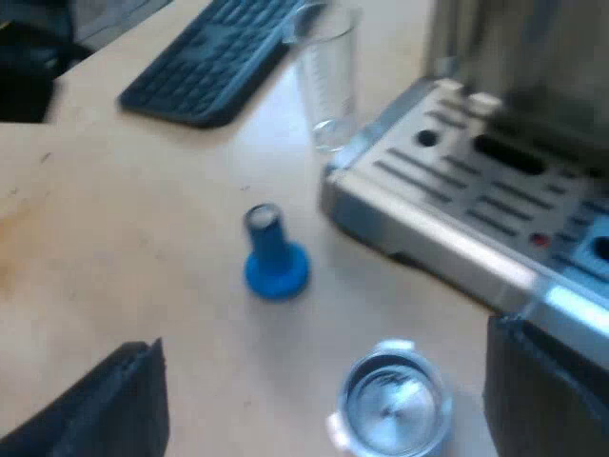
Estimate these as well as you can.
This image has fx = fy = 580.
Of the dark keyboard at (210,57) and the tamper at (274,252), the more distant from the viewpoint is the dark keyboard.
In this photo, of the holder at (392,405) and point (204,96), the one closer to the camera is the holder at (392,405).
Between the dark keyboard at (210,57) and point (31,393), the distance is 36.4 centimeters.
